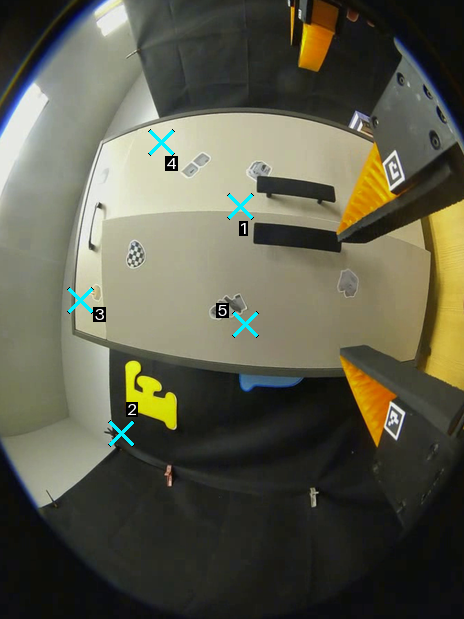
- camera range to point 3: 436 mm
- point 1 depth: 347 mm
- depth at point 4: 353 mm
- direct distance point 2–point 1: 1228 mm
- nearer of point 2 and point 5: point 5
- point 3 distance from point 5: 469 mm
